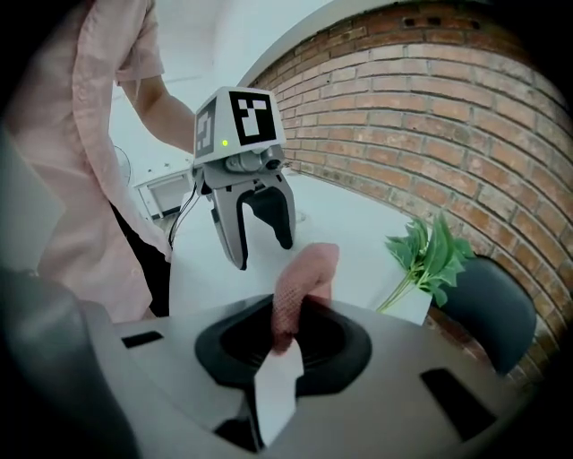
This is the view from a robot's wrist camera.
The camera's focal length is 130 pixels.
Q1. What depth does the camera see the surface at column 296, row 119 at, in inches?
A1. about 23.6 in

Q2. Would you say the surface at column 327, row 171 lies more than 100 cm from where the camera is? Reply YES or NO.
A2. NO

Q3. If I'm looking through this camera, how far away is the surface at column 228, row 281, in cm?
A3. about 18.2 cm

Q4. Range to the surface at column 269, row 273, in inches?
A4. about 7.7 in

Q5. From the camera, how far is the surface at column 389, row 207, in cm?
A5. about 38.7 cm

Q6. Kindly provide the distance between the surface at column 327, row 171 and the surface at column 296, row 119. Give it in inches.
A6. about 13.5 in

